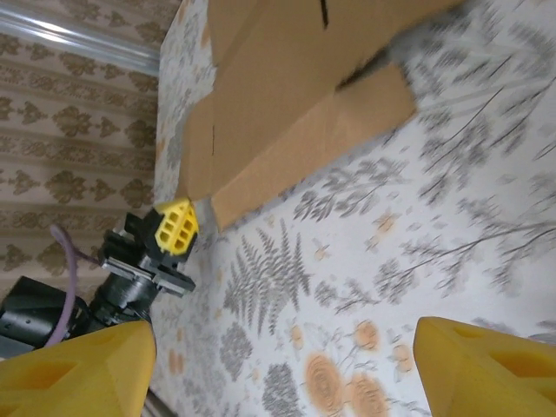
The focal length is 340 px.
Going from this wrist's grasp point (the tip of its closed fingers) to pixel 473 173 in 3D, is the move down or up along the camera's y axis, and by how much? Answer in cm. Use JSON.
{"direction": "up", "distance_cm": 5.2}

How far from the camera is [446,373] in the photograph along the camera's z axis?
0.255ft

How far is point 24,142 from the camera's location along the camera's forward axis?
2.139 feet

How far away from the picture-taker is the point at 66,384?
6.2 centimetres

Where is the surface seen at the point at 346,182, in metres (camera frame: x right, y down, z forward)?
(0.045, -0.017, 0.232)

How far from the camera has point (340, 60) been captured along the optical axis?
8.74 inches

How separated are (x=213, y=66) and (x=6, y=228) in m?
0.494

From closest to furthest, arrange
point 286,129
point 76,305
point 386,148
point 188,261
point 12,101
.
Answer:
point 386,148, point 286,129, point 76,305, point 188,261, point 12,101

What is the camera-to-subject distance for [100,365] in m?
0.068

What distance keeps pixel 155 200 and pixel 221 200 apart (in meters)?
0.381

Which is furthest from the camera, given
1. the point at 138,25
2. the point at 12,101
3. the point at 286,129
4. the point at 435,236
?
the point at 138,25

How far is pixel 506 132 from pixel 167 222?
31.1 cm

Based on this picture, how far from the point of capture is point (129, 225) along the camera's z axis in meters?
0.388

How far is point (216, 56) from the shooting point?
0.420 meters

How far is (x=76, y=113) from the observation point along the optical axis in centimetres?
71.1

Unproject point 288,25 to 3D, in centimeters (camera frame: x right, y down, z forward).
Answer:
(0.7, -15.3, 28.3)

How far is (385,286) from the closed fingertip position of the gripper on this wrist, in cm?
12.2

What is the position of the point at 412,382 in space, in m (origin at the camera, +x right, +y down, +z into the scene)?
(0.070, 0.093, 0.179)

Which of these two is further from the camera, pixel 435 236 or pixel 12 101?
pixel 12 101

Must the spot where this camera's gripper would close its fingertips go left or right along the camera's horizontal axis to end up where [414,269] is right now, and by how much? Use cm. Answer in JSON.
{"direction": "right", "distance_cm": 7.2}

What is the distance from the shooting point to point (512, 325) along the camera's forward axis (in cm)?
14.2

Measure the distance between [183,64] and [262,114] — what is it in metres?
0.367

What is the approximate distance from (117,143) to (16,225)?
251 mm

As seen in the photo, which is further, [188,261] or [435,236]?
[188,261]

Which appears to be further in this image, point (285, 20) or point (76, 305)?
point (76, 305)

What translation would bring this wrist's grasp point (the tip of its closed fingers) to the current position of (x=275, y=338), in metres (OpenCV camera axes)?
(-0.005, 0.075, 0.195)

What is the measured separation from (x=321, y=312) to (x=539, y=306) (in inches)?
5.41
